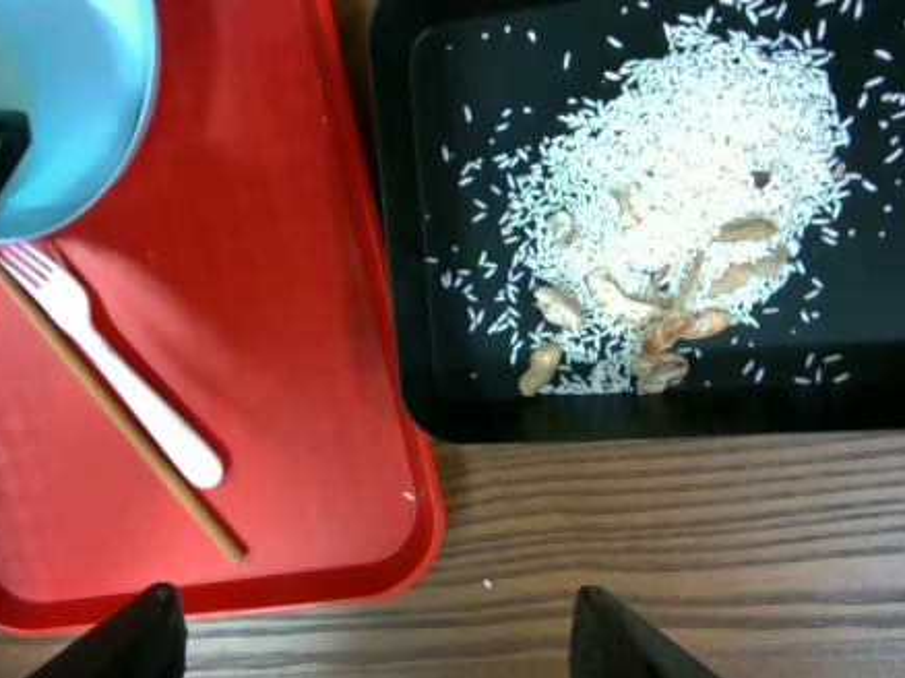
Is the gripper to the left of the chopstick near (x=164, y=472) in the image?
no
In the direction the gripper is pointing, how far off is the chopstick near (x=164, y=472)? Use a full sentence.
The remaining forward travel before the fingers are even with the chopstick near (x=164, y=472) is 22.7 centimeters.
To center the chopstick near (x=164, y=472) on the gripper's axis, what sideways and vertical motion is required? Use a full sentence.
The sideways and vertical offset from the gripper's axis to the chopstick near (x=164, y=472) is 11.3 centimeters left and 12.5 centimeters down.
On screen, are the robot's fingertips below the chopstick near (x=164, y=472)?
Yes.
